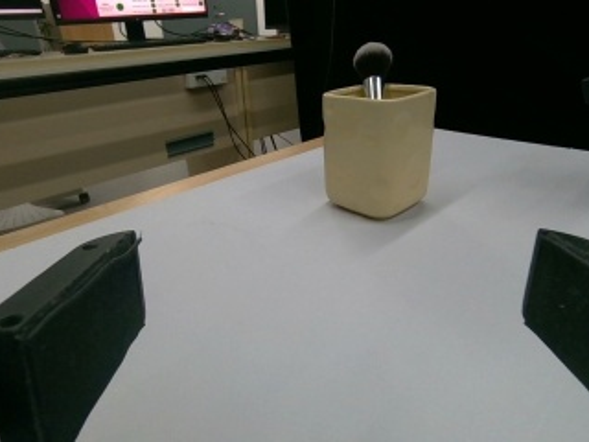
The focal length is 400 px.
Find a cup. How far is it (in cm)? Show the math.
Position in the image: (378, 146)
Opposite edges: (379, 100), (379, 218)
Apparent span = 218 - 100 = 118 px
True span ≈ 10.2 cm
Depth = focal length · true span / apparent span = 400 · 10.2 / 118 = 34.6 cm
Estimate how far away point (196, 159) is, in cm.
193.4
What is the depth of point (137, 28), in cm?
164.7
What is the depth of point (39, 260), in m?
0.335
